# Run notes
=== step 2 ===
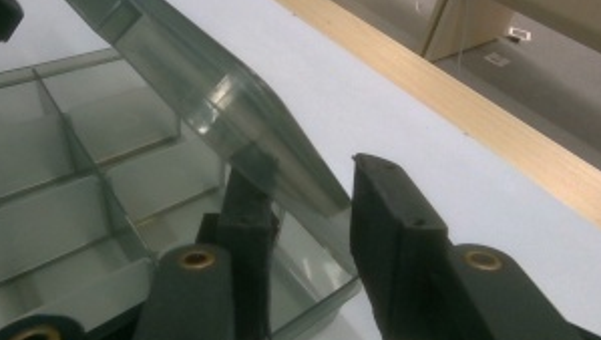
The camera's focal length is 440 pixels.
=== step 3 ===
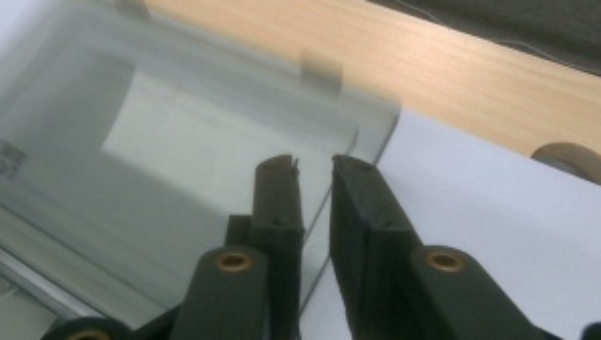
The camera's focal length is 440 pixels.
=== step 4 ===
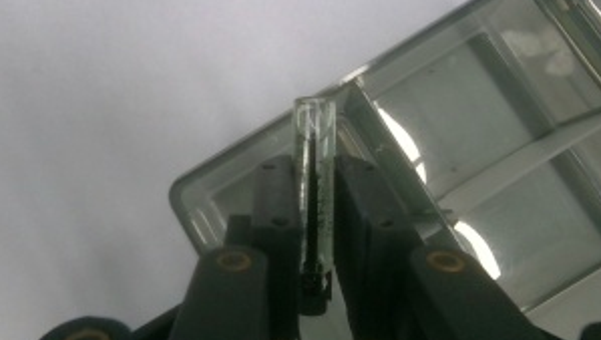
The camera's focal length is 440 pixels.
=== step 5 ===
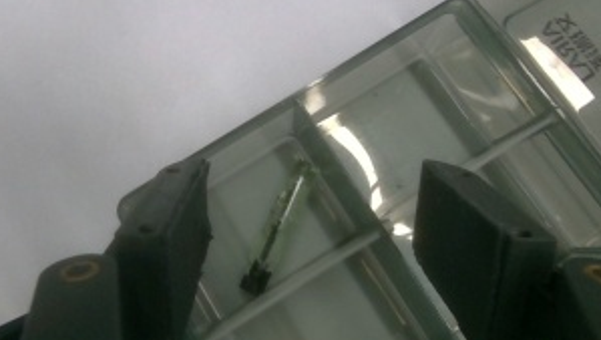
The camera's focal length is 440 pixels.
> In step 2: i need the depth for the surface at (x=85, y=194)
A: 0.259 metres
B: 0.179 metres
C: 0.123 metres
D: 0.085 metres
B: 0.179 metres
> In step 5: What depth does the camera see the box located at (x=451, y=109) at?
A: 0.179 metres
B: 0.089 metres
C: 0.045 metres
A: 0.179 metres
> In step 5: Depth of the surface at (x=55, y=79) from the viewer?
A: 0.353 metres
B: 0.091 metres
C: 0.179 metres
C: 0.179 metres
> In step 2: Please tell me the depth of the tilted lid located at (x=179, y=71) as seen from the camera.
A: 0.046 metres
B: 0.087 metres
B: 0.087 metres
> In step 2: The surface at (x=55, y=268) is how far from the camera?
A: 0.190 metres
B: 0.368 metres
A: 0.190 metres
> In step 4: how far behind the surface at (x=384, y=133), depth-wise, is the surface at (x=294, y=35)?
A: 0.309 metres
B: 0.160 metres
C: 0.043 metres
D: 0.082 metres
C: 0.043 metres
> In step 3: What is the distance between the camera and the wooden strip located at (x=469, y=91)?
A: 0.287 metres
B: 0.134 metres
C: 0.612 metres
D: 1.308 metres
A: 0.287 metres
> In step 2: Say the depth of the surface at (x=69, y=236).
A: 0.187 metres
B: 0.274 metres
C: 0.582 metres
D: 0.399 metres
A: 0.187 metres
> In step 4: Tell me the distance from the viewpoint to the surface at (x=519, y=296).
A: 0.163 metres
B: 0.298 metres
A: 0.163 metres
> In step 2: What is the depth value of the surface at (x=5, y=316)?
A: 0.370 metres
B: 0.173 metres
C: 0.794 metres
B: 0.173 metres
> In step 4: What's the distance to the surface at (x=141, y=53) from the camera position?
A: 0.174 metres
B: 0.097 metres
A: 0.174 metres
